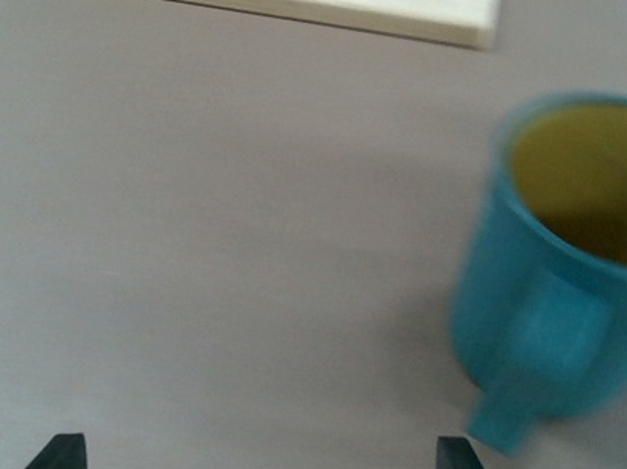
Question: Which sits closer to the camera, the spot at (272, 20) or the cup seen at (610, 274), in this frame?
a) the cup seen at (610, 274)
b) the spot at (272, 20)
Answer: a

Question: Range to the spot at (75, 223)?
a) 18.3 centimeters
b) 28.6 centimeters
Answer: b

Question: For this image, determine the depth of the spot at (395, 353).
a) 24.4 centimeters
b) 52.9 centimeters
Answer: a

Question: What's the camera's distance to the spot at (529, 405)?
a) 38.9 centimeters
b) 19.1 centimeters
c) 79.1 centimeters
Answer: b

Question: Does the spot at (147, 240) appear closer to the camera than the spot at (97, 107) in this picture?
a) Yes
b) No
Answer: a

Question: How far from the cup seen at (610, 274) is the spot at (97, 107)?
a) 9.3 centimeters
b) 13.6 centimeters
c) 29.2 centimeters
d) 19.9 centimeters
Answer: c

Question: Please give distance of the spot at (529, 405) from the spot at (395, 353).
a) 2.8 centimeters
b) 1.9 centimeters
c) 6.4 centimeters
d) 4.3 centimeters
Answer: c

